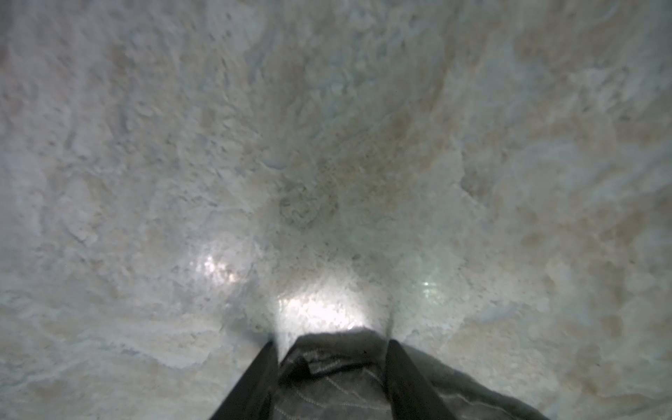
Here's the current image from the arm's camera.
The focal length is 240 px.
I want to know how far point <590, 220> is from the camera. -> 8.4 cm
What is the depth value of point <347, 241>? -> 7.9 cm
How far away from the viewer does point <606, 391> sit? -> 12.2 cm
